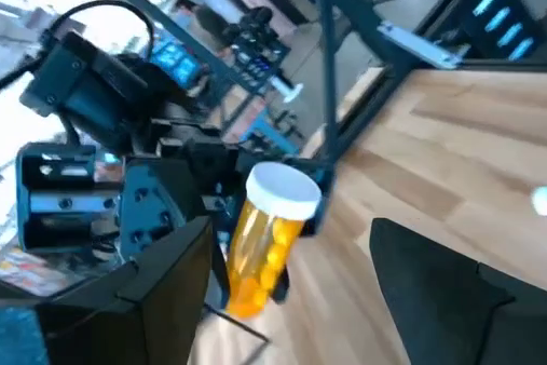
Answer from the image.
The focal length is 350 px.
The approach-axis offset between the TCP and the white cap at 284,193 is 26 millimetres.
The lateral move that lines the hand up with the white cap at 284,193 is 3 millimetres left.
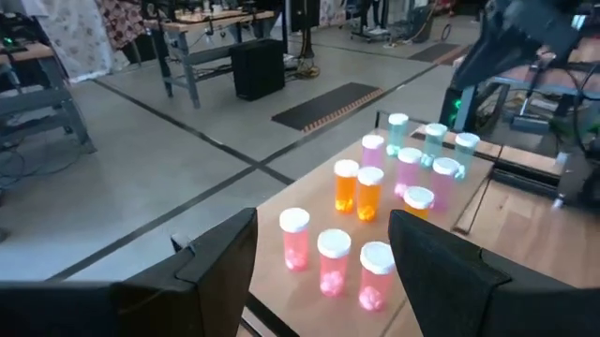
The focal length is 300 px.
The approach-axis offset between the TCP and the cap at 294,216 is 141 millimetres.
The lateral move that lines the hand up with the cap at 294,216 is 17 millimetres left.
